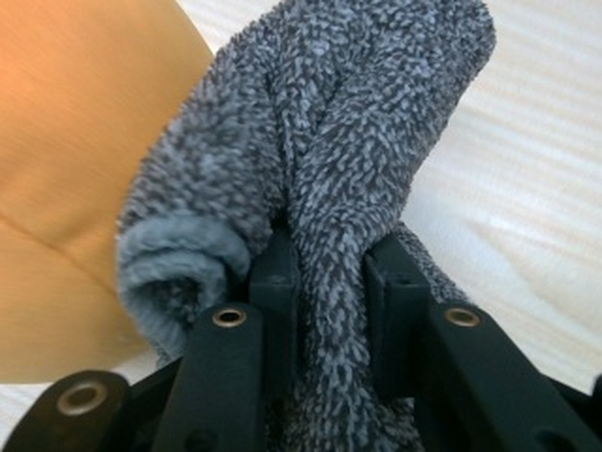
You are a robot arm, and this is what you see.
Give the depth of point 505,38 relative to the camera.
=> 198 mm
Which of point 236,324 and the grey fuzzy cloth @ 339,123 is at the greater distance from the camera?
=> the grey fuzzy cloth @ 339,123
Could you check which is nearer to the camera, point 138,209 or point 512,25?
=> point 138,209
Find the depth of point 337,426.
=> 70 mm
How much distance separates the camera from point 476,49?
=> 100 mm
